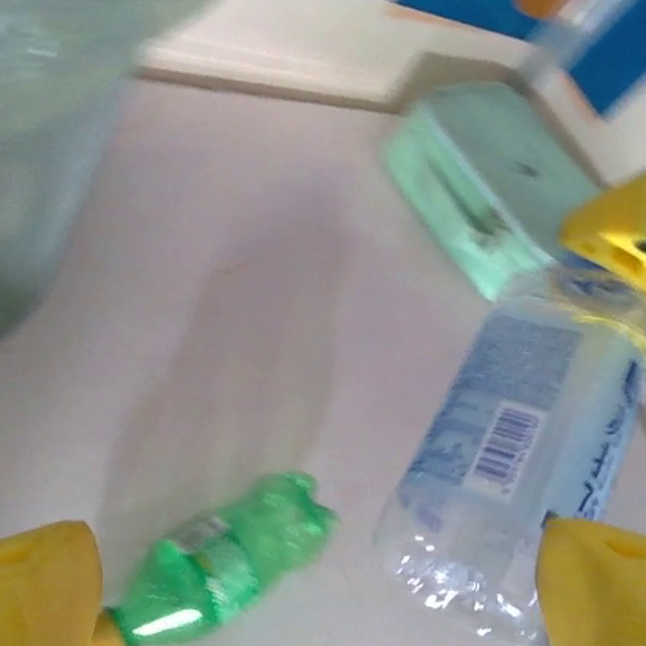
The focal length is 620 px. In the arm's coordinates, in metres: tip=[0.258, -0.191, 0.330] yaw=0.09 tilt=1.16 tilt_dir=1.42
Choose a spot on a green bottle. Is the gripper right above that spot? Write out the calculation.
Green bottle: pixel (229, 556)
Spot straight below the gripper: below the picture
Error right in the picture: about 0.080 m
Error up in the picture: about 0.078 m
Picture right, in the arm's axes = (cos(yaw), sin(yaw)) = (cos(0.09), sin(0.09)) = (0.996, 0.090)
Picture up, in the arm's axes = (-sin(yaw), cos(yaw)) = (-0.090, 0.996)
Move = error right * picture right + error up * picture up = 0.080 * (0.996, 0.090) + 0.078 * (-0.090, 0.996) = (0.073, 0.085) m
Target = tip + move = (0.258, -0.191) + (0.073, 0.085) = (0.331, -0.106) m
Length of the move = sqrt(0.073^2 + 0.085^2) = 0.112 m
Lined up (within 0.02 m)? 0.112 >= 0.02, so no
